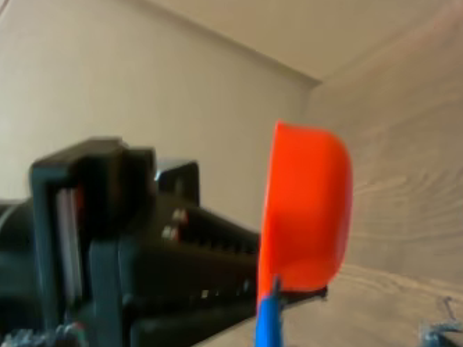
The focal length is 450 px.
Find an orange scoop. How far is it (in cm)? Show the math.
Pixel: (306, 215)
Opposite edges: (297, 291), (317, 129)
Apparent span = sqrt((317 - 297)^2 + (291 - 129)^2) = 163 px
Real span ≈ 5.4 cm
Depth = focal length * real span / apparent span = 450 * 5.4 / 163 = 14.9 cm
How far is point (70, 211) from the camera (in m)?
0.15
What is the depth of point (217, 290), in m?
0.16
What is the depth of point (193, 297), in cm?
16.3
